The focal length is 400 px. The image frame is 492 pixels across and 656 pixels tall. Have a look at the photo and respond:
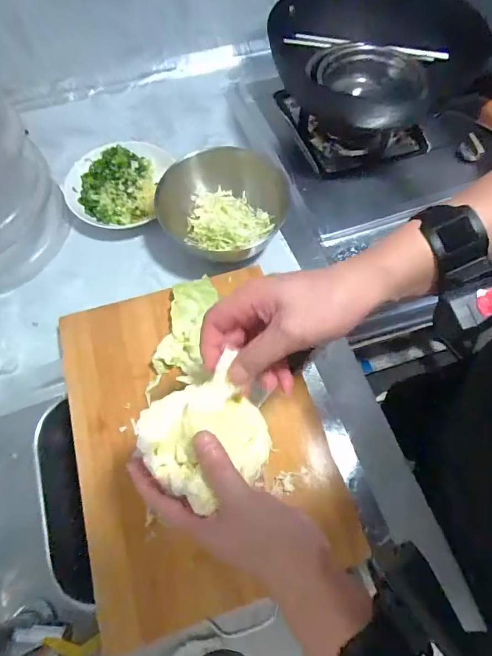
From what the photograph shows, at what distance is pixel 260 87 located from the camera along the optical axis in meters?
0.76

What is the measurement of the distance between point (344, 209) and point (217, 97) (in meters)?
0.32

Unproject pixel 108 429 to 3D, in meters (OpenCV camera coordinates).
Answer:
(-0.157, 0.115, 0.455)

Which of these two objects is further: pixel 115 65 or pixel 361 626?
pixel 115 65

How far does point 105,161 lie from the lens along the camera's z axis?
2.032ft

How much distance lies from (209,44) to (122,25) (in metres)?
0.17

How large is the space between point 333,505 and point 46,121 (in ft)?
2.29

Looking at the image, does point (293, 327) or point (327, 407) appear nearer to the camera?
point (293, 327)

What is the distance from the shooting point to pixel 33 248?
0.59 metres

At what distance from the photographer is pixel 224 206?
60.6 centimetres

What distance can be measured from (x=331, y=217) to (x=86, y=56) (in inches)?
21.28

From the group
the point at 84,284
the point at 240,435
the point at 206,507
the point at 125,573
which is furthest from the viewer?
the point at 84,284

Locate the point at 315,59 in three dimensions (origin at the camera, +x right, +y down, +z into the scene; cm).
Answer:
(11.1, -43.1, 64.3)

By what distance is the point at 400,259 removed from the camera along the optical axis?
0.939ft

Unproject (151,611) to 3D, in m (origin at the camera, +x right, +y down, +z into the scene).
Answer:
(-0.089, 0.266, 0.376)

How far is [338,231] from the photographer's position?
61.4cm

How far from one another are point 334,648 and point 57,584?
0.32 metres

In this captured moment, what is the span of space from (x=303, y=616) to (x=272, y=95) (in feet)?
2.62

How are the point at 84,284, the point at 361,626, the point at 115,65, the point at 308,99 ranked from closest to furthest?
the point at 361,626 → the point at 84,284 → the point at 308,99 → the point at 115,65

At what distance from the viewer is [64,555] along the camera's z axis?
0.43m

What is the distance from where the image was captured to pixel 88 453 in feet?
1.40

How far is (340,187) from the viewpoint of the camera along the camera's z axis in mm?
647
